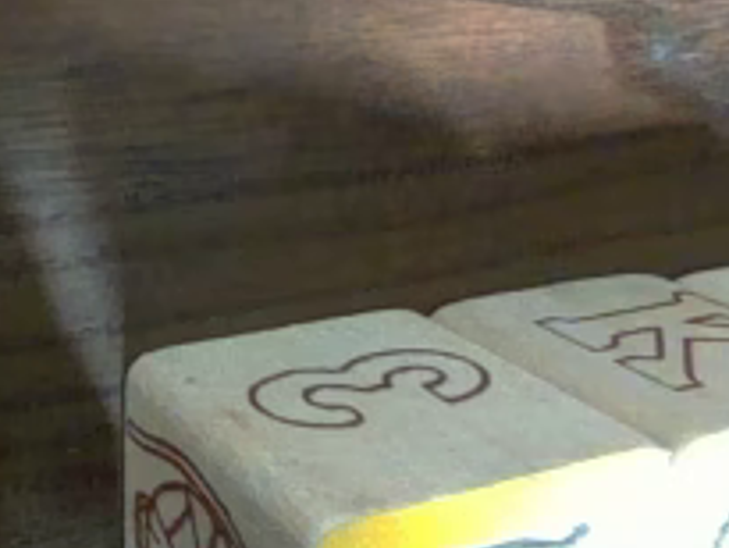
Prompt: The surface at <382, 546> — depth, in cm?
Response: 7.8 cm

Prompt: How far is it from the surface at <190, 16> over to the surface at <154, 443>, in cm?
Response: 3.4 cm

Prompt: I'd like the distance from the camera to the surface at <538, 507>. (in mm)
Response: 84 mm

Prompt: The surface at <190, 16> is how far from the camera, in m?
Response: 0.091 m

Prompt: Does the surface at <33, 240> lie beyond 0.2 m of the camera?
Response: nope

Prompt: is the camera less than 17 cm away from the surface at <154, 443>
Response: yep

